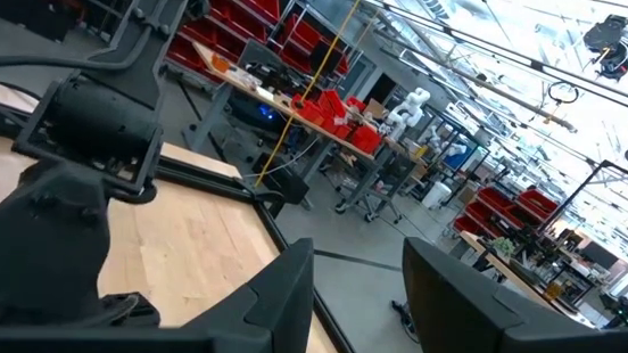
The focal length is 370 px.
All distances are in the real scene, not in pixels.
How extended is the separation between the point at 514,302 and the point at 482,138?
5686mm

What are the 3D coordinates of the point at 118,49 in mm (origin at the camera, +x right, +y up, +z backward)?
(-158, 102, -302)

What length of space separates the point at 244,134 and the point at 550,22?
370.7 cm

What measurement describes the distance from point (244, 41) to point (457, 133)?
10.417 ft

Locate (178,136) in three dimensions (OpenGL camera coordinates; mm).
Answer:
(-1206, 356, -3297)

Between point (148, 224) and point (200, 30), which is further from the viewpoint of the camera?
point (200, 30)

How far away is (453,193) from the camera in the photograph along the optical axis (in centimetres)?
509.0

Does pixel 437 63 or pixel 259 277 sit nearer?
pixel 259 277

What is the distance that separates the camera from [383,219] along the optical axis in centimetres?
479.0

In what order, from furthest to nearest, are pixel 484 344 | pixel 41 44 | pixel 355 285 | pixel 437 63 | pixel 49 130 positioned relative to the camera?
pixel 437 63
pixel 41 44
pixel 355 285
pixel 49 130
pixel 484 344

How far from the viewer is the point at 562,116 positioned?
4.66 meters

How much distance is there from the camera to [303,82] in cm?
352.4

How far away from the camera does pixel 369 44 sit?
18.685 ft

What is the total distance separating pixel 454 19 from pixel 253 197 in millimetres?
5282

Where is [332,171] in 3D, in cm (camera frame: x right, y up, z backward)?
(25.5, 6.5, -497.3)

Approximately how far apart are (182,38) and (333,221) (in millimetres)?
2717

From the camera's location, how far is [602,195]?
3.69 metres

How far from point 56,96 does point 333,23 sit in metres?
5.51

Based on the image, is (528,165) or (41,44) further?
(528,165)

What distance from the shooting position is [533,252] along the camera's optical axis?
2.84m

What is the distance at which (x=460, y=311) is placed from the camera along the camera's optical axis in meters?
0.07

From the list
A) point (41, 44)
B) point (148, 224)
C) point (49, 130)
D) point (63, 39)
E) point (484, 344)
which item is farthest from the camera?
point (63, 39)

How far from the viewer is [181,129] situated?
346.0cm
